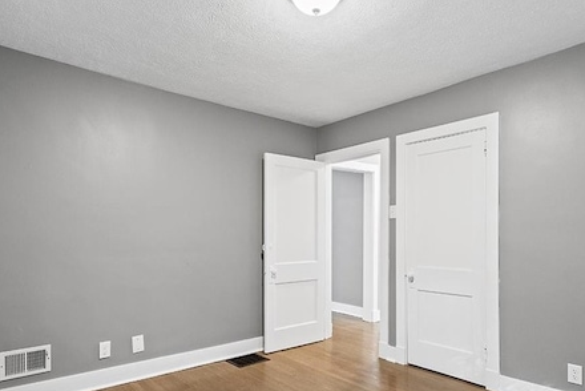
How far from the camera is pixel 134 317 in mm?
3397

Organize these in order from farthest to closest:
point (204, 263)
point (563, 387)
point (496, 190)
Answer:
point (204, 263)
point (496, 190)
point (563, 387)

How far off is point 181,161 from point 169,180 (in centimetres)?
22

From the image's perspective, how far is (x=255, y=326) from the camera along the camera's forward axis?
4.21 m

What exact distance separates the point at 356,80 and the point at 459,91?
2.99ft

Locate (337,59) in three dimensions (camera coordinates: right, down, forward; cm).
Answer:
(34, -103, 313)

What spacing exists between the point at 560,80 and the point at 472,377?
2428 millimetres

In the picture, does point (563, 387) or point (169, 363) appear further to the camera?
point (169, 363)

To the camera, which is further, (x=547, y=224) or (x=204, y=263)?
(x=204, y=263)

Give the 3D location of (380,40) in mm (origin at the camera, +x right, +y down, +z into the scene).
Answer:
(609, -1056, 2845)

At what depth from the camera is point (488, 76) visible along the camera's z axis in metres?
3.41

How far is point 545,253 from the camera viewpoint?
9.72 ft

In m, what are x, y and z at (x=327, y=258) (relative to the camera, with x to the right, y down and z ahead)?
(0.42, 0.77, 4.74)

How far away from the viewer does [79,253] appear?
3.16 m

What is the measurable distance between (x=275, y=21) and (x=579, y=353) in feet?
10.0

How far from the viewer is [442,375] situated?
136 inches

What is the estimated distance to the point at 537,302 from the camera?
2.96 metres

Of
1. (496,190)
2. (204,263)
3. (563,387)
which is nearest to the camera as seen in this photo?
(563,387)

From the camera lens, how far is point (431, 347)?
360cm

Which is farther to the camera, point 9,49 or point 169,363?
point 169,363

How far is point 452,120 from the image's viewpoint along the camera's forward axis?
3.62 m

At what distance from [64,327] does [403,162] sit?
3.32m

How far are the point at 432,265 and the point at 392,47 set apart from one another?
194 centimetres
